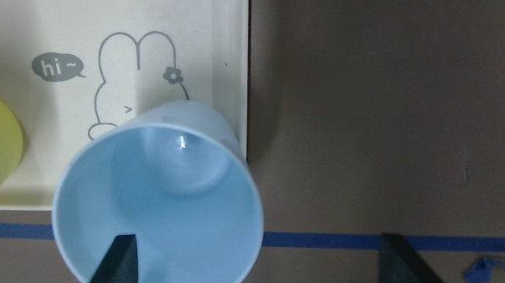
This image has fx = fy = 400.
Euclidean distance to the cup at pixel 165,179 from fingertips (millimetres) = 84
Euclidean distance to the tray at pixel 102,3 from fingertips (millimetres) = 143
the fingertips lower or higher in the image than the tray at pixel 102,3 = lower
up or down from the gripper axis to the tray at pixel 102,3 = up
